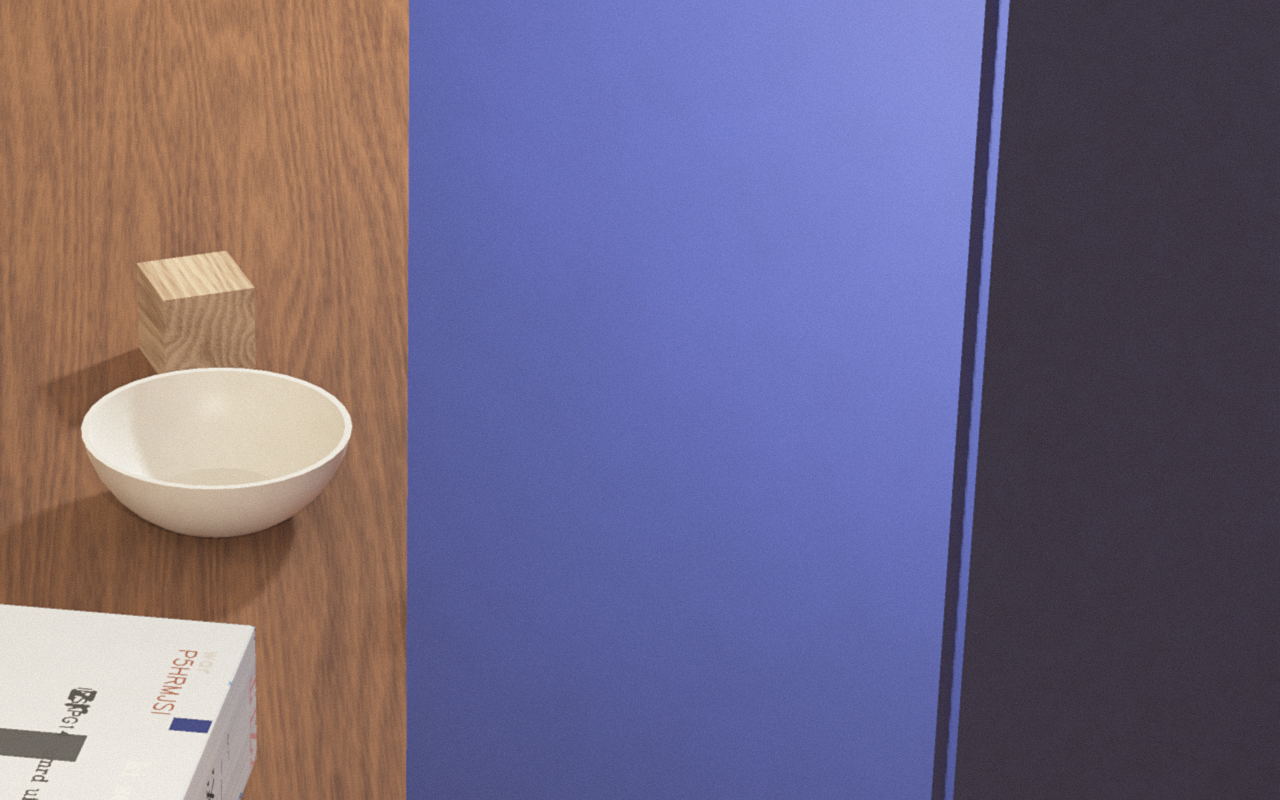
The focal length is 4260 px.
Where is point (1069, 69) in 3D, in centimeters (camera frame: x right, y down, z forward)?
(13.6, -10.4, 134.5)

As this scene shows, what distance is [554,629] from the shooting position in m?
1.502

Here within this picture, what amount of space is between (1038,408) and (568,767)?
23.9 cm

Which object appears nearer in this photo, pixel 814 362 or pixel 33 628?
pixel 814 362

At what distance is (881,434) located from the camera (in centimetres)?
138.0

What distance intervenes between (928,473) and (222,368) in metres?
0.656

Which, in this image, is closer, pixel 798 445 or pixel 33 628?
pixel 798 445

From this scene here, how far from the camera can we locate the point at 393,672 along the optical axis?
5.912 feet

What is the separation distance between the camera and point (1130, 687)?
151.7 cm

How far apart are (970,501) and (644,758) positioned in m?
0.184

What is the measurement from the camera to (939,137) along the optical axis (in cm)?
132.4

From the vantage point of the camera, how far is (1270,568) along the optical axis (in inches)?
62.51

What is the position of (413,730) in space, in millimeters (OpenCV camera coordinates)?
(-83, 121, 1565)

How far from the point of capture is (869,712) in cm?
142.5

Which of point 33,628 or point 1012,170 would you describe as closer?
point 1012,170

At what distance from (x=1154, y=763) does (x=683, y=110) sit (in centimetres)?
33.2

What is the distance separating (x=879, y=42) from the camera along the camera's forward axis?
1326mm

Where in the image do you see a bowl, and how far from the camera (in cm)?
(217, 448), 196.0 cm
